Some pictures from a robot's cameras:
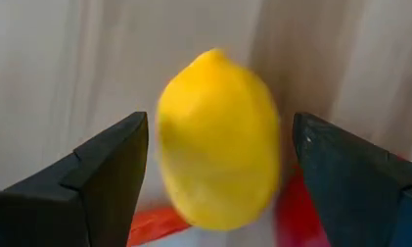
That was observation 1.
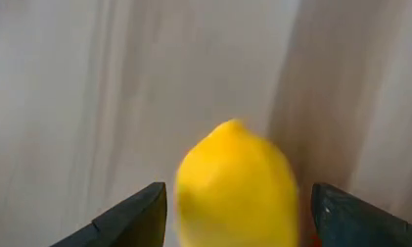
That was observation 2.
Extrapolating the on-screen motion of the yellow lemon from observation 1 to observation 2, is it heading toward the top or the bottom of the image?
The bottom.
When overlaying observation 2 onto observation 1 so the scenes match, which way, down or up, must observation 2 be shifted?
Up.
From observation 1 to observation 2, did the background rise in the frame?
No.
